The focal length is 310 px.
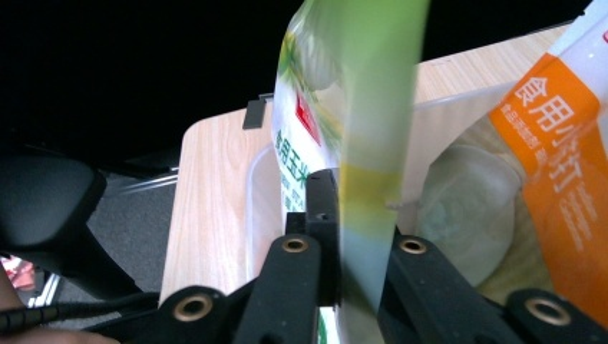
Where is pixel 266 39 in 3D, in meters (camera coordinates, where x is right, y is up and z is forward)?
(-0.093, 0.327, 0.768)

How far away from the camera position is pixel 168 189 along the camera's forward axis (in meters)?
1.187

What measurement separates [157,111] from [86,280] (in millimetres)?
653

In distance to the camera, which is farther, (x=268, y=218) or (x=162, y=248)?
(x=162, y=248)

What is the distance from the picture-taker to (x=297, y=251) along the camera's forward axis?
2.74 inches

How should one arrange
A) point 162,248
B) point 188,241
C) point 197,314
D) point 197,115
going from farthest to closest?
point 162,248 → point 197,115 → point 188,241 → point 197,314

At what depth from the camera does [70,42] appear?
2.358ft

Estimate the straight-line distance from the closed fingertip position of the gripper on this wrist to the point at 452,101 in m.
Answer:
0.120

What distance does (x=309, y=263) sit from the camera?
6.6cm

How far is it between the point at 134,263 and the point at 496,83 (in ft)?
3.625

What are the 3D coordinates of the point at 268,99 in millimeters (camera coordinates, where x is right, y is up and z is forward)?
(-41, 86, 372)

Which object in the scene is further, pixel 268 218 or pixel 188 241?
pixel 188 241

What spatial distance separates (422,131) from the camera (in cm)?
19.9

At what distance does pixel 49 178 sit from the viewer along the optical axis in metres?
0.275

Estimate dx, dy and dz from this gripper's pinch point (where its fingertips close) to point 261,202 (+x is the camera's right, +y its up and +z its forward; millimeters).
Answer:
(-33, -12, 71)

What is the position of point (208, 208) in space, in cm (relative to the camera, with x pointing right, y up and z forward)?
(-8.9, -3.4, 29.1)

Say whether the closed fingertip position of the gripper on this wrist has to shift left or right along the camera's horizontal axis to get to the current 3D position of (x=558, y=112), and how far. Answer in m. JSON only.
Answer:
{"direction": "right", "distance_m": 0.104}

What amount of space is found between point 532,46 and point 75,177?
1.542ft

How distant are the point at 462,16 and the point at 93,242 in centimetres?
99.5

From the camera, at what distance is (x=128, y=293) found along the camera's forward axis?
16.87 inches

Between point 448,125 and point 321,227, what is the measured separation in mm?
155

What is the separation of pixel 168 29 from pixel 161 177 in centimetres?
65.7

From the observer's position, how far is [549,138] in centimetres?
14.1

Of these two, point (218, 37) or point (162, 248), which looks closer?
point (218, 37)

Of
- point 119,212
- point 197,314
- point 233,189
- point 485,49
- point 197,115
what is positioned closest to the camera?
point 197,314

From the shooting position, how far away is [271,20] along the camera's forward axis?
733 millimetres

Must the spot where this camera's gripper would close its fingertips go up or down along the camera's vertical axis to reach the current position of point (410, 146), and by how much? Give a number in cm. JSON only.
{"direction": "up", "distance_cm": 2.3}
